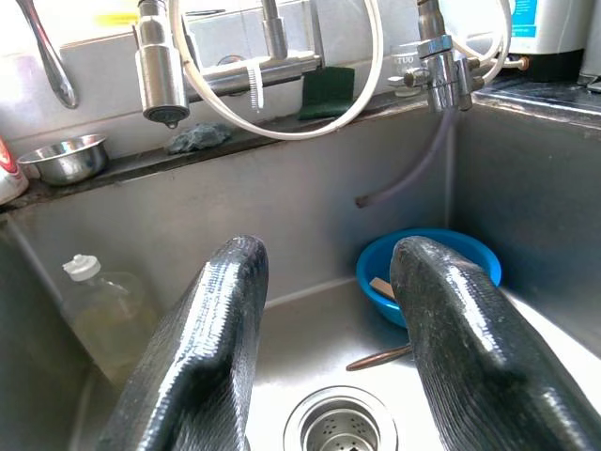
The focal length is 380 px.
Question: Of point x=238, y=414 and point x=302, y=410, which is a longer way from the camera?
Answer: Point x=302, y=410.

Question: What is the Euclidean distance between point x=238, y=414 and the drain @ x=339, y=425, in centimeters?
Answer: Roughly 34.9 cm.

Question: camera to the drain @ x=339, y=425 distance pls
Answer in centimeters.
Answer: Roughly 36.6 cm.

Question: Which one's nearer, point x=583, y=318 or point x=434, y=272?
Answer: Point x=434, y=272.

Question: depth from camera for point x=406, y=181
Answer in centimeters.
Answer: Roughly 49.5 cm.

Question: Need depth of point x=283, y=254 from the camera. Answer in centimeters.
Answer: Roughly 48.7 cm.

